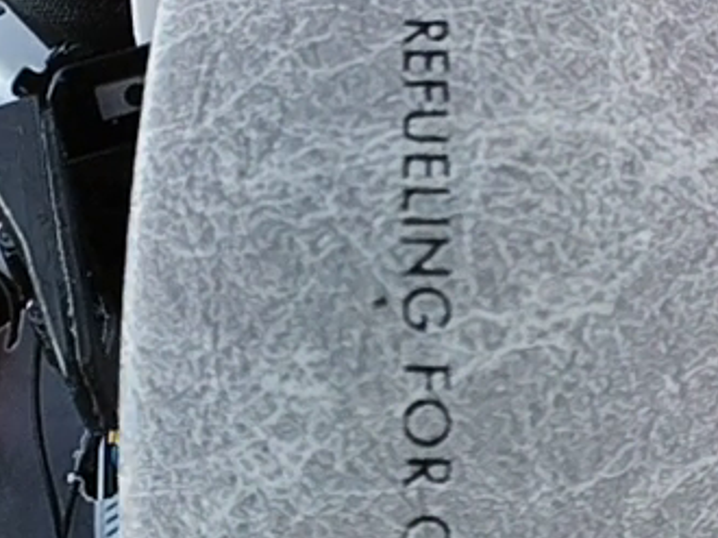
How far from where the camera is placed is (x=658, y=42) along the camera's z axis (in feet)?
0.228

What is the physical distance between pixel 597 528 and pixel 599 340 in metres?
0.018

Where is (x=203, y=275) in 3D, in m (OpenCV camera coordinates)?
(-0.015, 0.001, 0.071)

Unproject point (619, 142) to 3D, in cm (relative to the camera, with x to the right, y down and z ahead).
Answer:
(2.5, -1.2, 6.8)

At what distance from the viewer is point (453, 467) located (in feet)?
0.215

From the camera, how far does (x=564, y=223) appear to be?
6.8 centimetres

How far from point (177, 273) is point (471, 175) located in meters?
0.030

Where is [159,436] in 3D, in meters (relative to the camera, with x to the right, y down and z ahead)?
(-0.019, 0.016, 0.069)

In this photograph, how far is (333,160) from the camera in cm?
7.1

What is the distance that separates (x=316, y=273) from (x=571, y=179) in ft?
0.084

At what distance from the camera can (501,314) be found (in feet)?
0.220

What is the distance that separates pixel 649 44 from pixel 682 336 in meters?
0.030

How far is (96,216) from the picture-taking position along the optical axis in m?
0.186

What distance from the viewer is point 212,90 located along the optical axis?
0.074 meters

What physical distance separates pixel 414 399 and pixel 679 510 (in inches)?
1.08

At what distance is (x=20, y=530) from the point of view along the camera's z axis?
1.810 feet

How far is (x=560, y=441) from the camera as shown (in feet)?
0.213

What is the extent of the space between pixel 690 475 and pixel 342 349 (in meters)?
0.035
